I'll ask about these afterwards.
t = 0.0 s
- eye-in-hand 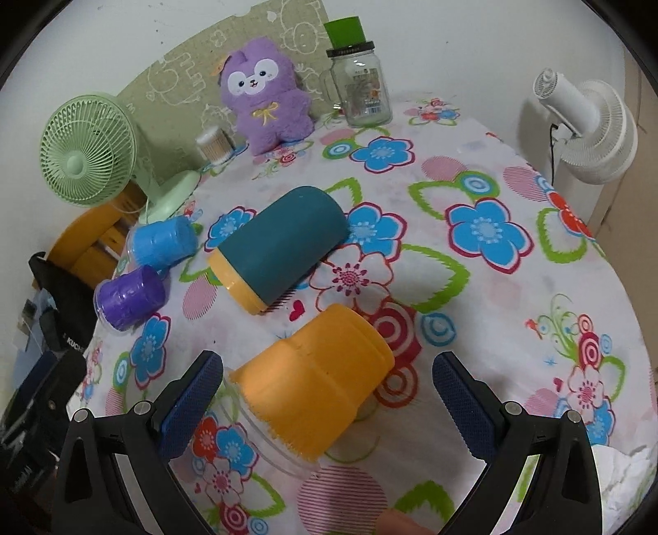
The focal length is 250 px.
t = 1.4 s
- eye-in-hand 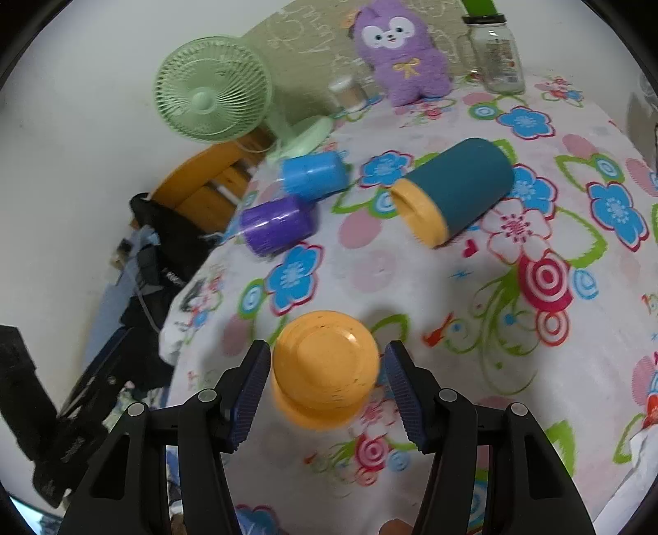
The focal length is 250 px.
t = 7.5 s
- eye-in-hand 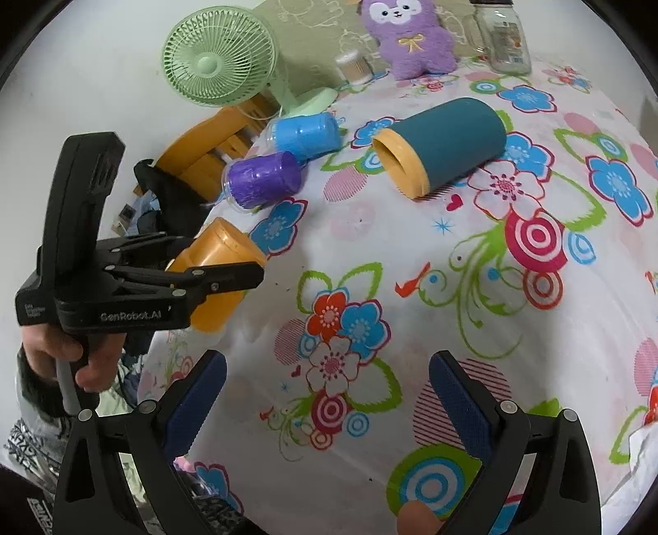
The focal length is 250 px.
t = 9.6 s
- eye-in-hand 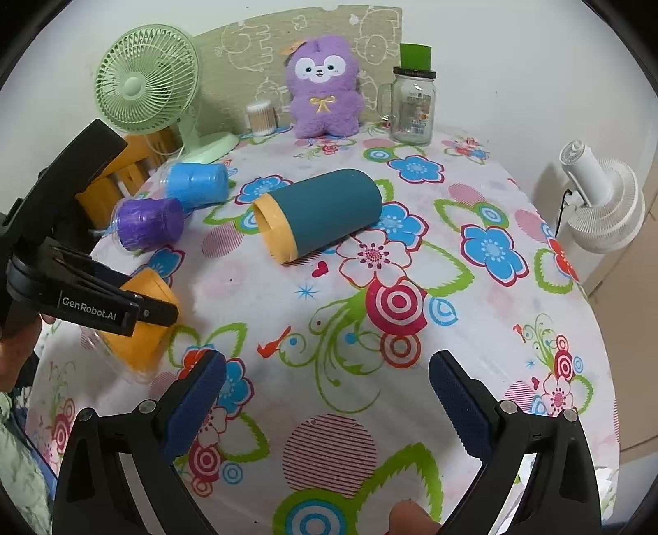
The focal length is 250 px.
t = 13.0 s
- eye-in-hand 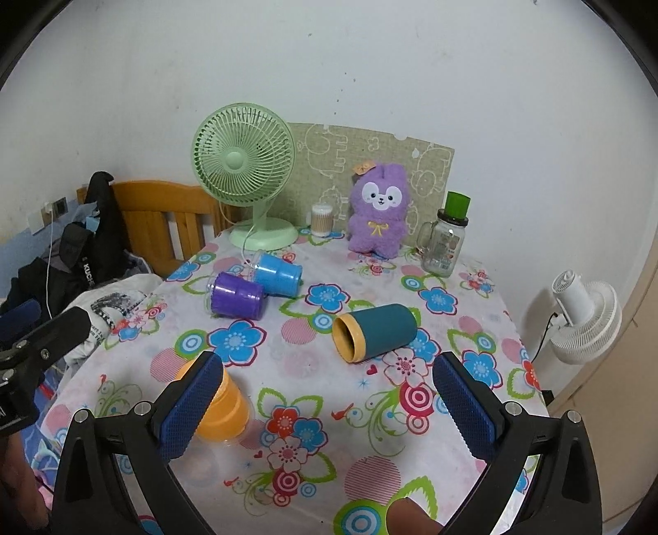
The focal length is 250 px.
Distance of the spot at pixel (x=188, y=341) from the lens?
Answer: 321 mm
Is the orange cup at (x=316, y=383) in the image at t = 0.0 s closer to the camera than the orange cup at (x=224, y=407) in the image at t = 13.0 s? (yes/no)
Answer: Yes
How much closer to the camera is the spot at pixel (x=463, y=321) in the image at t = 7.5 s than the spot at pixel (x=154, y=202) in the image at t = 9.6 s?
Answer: 99 mm
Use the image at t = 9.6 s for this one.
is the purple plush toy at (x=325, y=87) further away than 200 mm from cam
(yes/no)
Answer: Yes
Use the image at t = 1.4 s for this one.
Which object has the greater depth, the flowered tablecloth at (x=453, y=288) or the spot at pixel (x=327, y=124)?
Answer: The spot at pixel (x=327, y=124)
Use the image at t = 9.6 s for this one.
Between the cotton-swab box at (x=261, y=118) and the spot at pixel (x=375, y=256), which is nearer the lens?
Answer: The spot at pixel (x=375, y=256)
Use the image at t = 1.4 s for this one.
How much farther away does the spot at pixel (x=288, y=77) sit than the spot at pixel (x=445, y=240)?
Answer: 234 mm
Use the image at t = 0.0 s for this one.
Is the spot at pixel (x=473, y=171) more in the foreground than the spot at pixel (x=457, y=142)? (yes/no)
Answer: Yes
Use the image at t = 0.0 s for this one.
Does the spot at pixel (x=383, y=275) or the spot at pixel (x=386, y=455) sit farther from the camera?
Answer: The spot at pixel (x=383, y=275)
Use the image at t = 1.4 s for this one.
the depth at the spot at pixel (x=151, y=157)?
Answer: 642 mm
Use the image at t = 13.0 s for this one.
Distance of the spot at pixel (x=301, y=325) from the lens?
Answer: 375 mm
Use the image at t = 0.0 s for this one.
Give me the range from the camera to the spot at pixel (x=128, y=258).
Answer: 380 mm
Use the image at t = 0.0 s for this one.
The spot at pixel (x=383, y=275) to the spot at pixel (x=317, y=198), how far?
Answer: 79 mm
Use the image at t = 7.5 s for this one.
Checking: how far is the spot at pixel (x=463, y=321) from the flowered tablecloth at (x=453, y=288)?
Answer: 23 mm
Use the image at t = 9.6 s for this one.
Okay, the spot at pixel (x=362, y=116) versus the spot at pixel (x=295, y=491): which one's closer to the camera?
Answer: The spot at pixel (x=295, y=491)
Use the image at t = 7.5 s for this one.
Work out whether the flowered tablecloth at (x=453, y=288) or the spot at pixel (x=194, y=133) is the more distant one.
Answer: The spot at pixel (x=194, y=133)
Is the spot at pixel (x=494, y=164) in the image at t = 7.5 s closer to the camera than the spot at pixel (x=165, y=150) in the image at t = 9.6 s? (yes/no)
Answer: Yes
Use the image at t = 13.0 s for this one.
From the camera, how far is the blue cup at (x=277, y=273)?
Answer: 395 mm
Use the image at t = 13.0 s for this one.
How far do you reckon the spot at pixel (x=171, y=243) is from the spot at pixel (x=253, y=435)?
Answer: 808 mm
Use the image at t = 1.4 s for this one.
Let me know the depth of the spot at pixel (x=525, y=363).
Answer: 126 mm
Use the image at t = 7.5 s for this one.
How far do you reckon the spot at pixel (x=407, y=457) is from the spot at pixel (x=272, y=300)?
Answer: 171 mm
